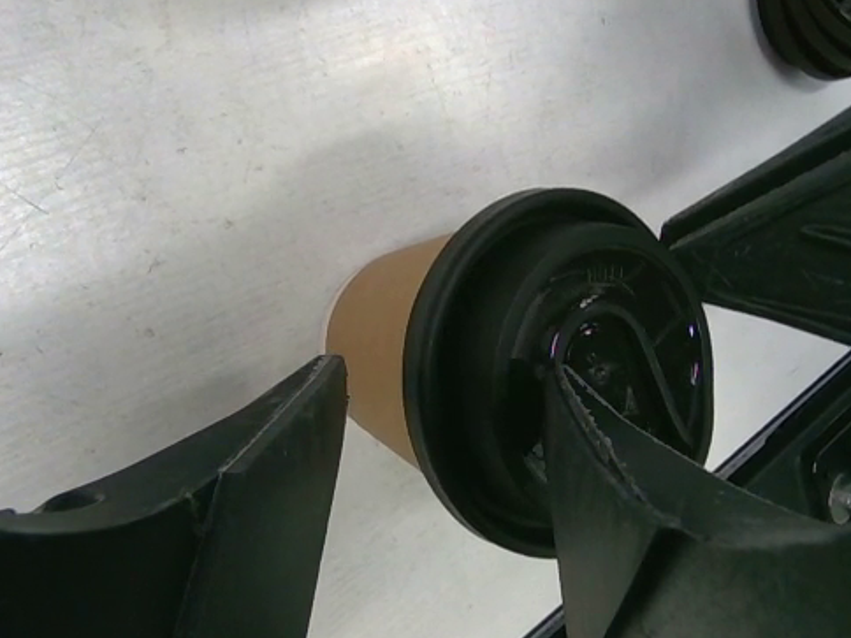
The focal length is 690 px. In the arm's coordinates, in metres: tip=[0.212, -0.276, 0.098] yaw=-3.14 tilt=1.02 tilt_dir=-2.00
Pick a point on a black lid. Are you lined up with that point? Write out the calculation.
Black lid: pixel (519, 361)
Spot straight below the gripper: (440, 377)
Offset right in the picture: about 0.012 m
Offset up in the picture: about 0.004 m
Picture right, in the arm's axes = (cos(yaw), sin(yaw)) = (cos(-3.14), sin(-3.14)) = (-1.000, -0.002)
Picture up, in the arm's axes = (-sin(yaw), cos(yaw)) = (0.002, -1.000)
Move = offset right * picture right + offset up * picture up = 0.012 * (-1.000, -0.002) + 0.004 * (0.002, -1.000) = (-0.012, -0.004) m
Target = tip + move = (0.212, -0.276) + (-0.012, -0.004) = (0.200, -0.280) m
Distance to move = sqrt((-0.012)^2 + (-0.004)^2) = 0.013 m
Lined up (within 0.02 m)? 0.013 < 0.02, so yes
